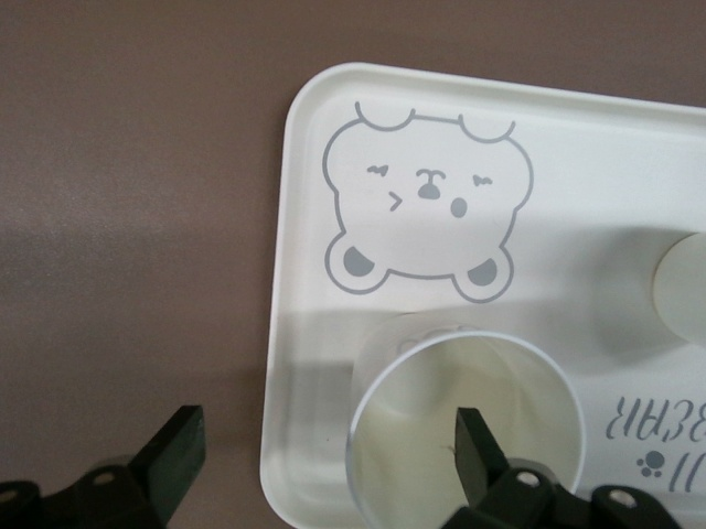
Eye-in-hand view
### In this picture, the tray seen at (537, 208) is left of the gripper or right? Answer in a sentence.
In this image, the tray seen at (537, 208) sits on the gripper's right.

### How far must I push the gripper forward so the fingertips line up with the tray seen at (537, 208)? (Unit: centimeters) Answer in a sentence.
The along-axis distance from the fingertips to the tray seen at (537, 208) works out to 5.6 cm.

